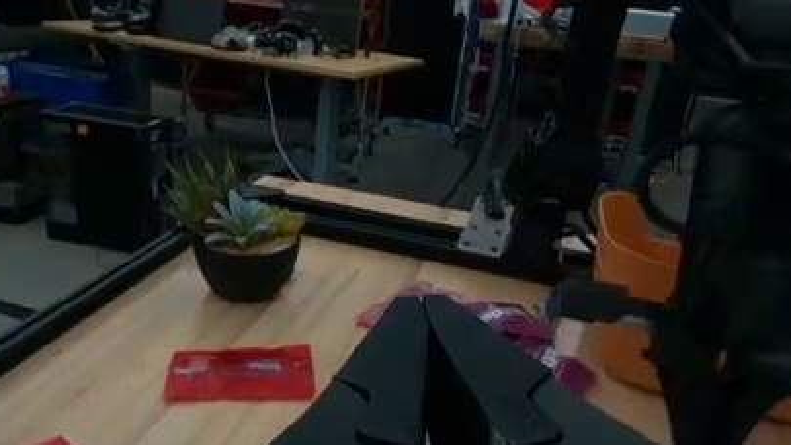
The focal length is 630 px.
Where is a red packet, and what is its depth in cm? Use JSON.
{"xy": [219, 375], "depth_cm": 48.3}
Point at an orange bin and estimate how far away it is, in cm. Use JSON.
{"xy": [635, 258], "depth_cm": 47.8}
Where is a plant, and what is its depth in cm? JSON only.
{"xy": [202, 184], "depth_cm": 57.9}
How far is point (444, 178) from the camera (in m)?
3.559
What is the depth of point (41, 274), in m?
2.329
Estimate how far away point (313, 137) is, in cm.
338.6
